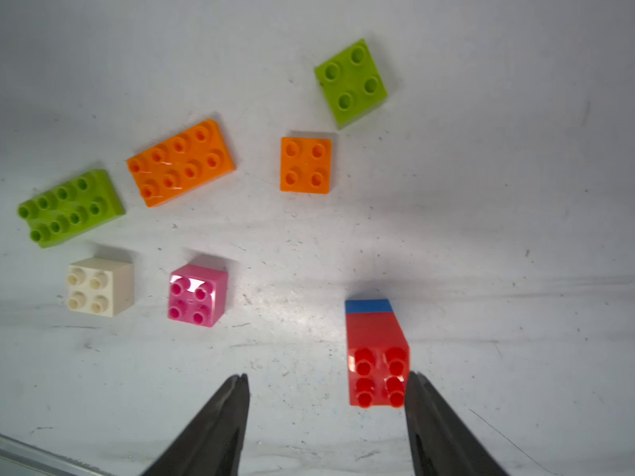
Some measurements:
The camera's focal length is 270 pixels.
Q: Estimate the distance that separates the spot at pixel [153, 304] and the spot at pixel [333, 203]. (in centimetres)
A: Roughly 15.0 centimetres
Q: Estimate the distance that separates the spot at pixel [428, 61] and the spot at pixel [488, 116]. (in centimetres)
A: Roughly 4.9 centimetres
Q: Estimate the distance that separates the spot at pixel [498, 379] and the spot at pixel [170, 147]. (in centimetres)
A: Roughly 27.0 centimetres
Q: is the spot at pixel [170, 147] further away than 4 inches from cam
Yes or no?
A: Yes
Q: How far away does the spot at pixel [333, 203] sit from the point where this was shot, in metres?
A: Roughly 0.180 metres
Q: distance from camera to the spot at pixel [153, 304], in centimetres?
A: Roughly 20.4 centimetres
